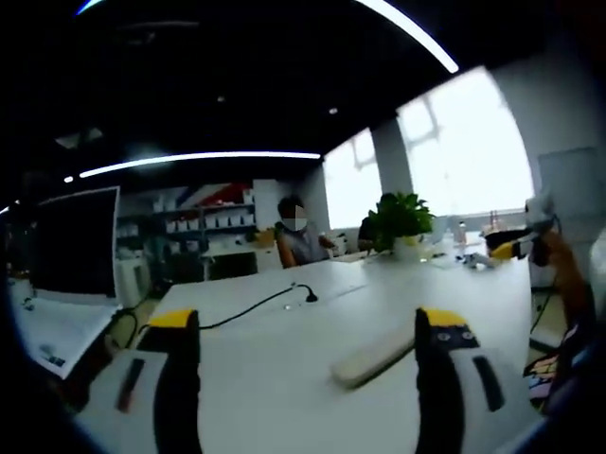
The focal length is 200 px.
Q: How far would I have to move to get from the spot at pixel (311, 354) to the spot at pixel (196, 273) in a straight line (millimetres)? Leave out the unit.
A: 4759
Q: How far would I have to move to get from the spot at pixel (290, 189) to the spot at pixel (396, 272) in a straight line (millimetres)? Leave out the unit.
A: 5205
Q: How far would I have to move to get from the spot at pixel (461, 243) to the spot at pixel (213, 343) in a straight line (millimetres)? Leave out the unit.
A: 1409
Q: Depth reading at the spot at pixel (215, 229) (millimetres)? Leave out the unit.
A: 4568
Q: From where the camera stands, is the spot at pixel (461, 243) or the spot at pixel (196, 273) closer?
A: spot at pixel (461, 243)
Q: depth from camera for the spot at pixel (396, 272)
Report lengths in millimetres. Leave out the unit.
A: 778
